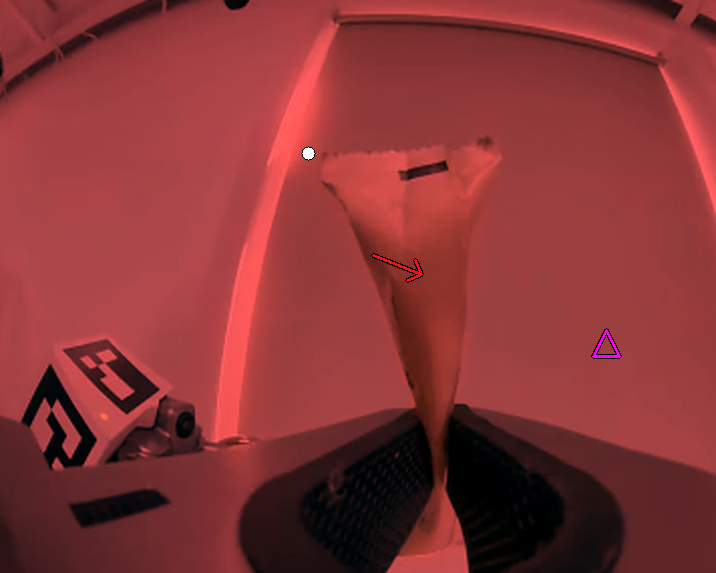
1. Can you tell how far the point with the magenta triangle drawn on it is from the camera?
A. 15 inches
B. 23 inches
B. 23 inches
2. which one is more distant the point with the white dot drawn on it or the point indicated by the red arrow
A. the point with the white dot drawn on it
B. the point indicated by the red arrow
A. the point with the white dot drawn on it
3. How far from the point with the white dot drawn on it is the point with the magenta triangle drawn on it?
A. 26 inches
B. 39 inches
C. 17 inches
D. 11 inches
B. 39 inches
